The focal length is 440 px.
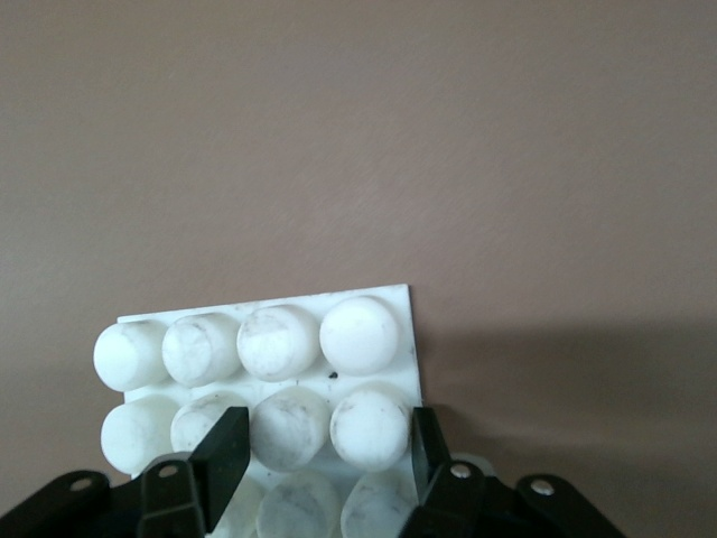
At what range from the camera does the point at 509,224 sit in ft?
0.512

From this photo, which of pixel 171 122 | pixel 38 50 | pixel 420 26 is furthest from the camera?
pixel 38 50

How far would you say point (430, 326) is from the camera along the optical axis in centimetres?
16.2

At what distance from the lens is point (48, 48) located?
0.701ft

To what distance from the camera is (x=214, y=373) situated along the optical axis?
0.524 feet

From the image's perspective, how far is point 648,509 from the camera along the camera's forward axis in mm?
143

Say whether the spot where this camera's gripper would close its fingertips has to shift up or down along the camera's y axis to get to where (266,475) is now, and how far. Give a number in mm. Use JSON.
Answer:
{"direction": "down", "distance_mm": 19}

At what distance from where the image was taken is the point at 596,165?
0.149m

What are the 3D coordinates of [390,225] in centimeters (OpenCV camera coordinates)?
(1.1, -1.7, 16.7)

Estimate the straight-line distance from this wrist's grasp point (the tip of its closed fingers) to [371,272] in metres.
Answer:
0.061

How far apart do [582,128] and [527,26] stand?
4.3cm

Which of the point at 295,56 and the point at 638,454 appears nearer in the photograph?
the point at 638,454

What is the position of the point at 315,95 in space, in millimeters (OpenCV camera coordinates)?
(-19, -71, 177)

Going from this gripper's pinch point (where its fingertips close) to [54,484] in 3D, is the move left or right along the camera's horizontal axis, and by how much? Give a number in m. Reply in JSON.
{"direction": "left", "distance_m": 0.065}

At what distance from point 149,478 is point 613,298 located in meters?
0.152

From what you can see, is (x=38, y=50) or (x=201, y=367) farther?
(x=38, y=50)

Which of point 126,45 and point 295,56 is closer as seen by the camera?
point 295,56

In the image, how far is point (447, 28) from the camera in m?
0.164

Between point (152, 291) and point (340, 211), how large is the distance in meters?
0.095

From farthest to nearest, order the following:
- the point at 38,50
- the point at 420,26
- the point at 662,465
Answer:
the point at 38,50 > the point at 420,26 > the point at 662,465

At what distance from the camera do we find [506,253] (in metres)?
0.156

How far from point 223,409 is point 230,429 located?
0.081ft

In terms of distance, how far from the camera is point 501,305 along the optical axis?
0.156 meters

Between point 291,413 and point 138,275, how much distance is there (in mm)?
103

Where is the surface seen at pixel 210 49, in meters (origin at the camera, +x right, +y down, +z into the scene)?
(-0.067, -0.097, 0.190)

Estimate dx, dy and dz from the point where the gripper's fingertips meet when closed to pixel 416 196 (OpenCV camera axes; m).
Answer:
(0.032, -0.088, 0.001)

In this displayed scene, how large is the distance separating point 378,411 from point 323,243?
6.8cm
